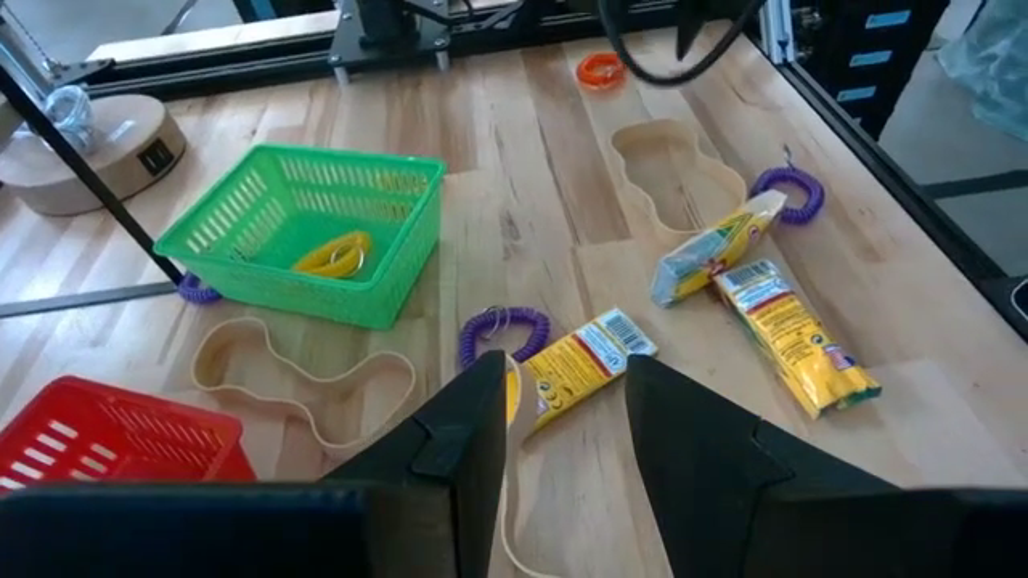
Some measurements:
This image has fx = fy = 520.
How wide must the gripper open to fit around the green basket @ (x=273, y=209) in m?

0.161 meters

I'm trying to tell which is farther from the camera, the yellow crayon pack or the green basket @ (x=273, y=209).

The green basket

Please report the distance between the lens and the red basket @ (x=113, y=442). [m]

0.269 meters

